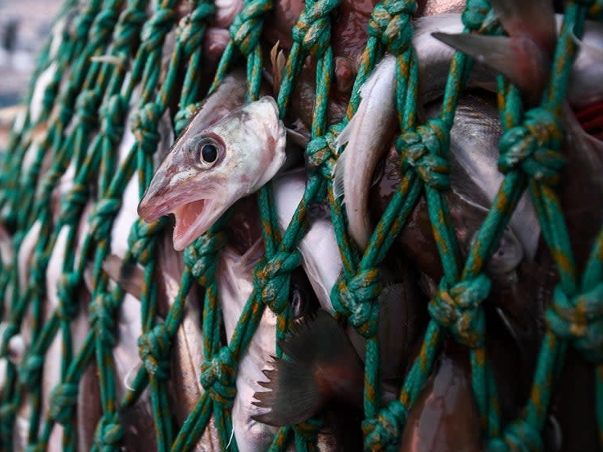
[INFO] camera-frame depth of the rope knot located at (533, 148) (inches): 13
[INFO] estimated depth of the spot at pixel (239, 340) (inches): 17
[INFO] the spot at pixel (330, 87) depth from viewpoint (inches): 16
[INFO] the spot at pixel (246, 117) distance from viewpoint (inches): 17
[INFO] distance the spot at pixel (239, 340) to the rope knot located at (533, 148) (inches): 8
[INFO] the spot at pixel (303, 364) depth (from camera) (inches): 16
